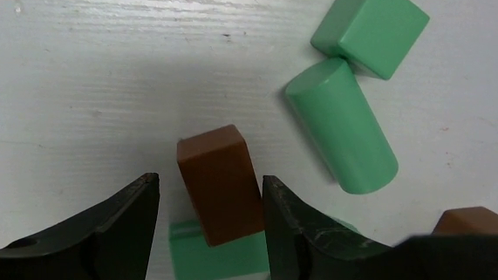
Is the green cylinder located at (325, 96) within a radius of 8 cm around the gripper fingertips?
yes
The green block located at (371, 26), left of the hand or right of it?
Right.
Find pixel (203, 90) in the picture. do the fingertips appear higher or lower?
The fingertips are lower in the picture.
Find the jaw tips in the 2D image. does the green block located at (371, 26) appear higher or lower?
In the 2D image, the green block located at (371, 26) appears higher than the jaw tips.
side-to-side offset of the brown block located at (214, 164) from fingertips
Should be 0.3 cm right.
